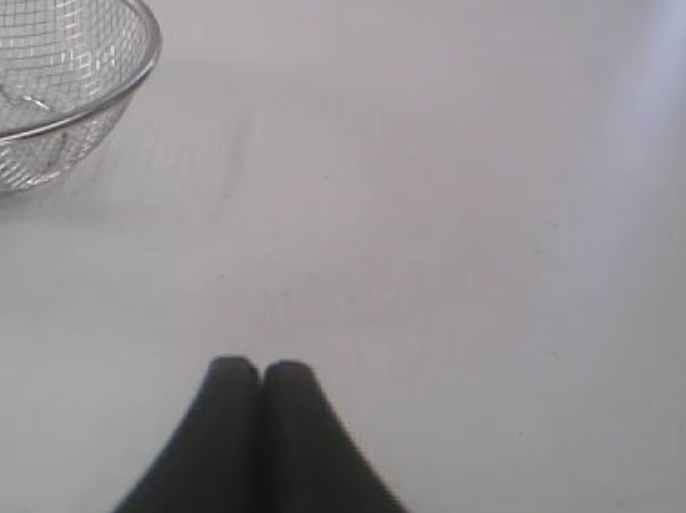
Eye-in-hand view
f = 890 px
Measured from the camera, pixel (155, 222) is 40.5 centimetres away.
Comparing how far pixel (2, 443) and pixel (558, 209) are from the camera, the nearer is pixel (2, 443).
The range from the camera to pixel (231, 156) is 45.2 centimetres.
Looking at pixel (77, 290) and pixel (133, 145), the one further back is pixel (133, 145).
The depth of pixel (106, 111) is 36.2 centimetres.
The distance of pixel (558, 209) from pixel (231, 156) is about 16.2 centimetres.
